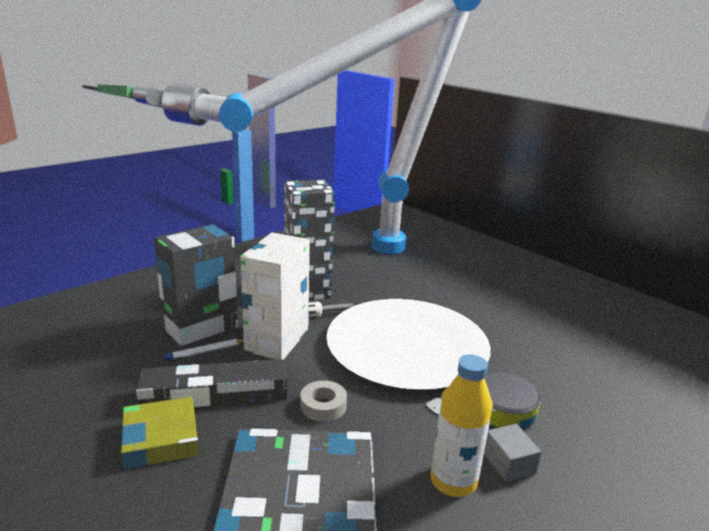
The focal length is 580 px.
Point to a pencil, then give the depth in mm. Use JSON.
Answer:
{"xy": [202, 350], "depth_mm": 857}

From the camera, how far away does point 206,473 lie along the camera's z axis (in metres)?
0.65

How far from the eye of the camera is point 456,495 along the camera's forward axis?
2.086 feet

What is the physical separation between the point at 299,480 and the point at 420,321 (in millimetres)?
399

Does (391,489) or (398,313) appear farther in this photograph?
(398,313)

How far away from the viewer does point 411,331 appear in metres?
0.94

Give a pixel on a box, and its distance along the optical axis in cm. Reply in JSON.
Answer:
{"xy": [159, 433], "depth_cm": 66.8}

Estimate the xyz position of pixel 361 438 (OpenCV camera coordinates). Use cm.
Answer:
(0.8, 21.0, 69.7)

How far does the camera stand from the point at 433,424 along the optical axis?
74.3 cm

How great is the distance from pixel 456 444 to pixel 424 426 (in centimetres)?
13.4

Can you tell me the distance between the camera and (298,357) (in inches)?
34.04

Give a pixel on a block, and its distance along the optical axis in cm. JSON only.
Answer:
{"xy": [511, 452], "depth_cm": 65.3}

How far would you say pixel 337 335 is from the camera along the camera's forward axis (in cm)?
89.4

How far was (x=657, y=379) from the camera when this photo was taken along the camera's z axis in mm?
858

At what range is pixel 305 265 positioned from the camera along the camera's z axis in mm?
871

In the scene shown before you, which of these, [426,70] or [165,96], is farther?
[426,70]

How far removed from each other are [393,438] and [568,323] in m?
0.44

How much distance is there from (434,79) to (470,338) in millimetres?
501

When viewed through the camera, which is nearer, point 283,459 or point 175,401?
point 283,459

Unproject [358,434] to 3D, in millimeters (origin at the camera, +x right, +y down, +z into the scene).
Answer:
(5, 207, 702)
